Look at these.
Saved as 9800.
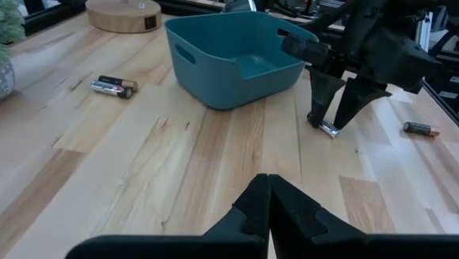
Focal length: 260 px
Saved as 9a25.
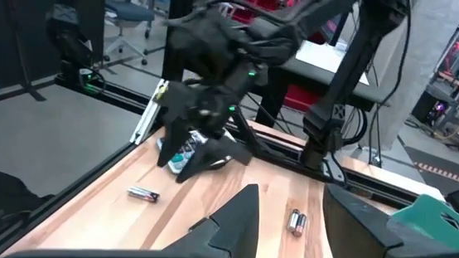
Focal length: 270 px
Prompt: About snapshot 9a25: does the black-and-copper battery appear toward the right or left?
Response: left

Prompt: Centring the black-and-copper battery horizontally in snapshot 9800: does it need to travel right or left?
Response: left

